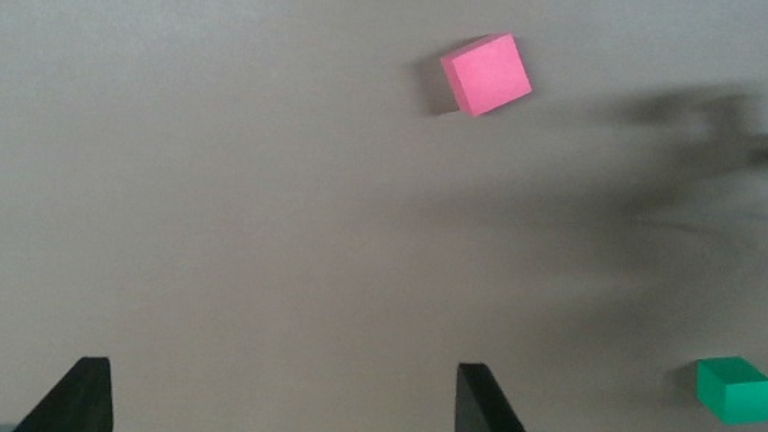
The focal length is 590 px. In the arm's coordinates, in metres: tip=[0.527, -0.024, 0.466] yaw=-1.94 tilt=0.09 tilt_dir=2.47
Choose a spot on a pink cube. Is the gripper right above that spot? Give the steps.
Pink cube: at (487, 72)
Spot straight below the gripper: (324, 153)
Gap right in the image ~ 0.155 m
Gap up in the image ~ 0.084 m
Image right, in the arm's axes = (cos(yaw), sin(yaw)) = (cos(-1.94), sin(-1.94)) = (-0.361, -0.933)
Image up, in the arm's axes = (-sin(yaw), cos(yaw)) = (0.933, -0.361)
Move = gap right * image right + gap up * image up = 0.155 * (-0.361, -0.933) + 0.084 * (0.933, -0.361) = (0.022, -0.175) m
New position = tip + move = (0.527, -0.024) + (0.022, -0.175) = (0.549, -0.199) m
Distance to move = sqrt(0.022**2 + (-0.175)**2) = 0.176 m
Lined up (within 0.02 m)? 0.176 >= 0.02, so no
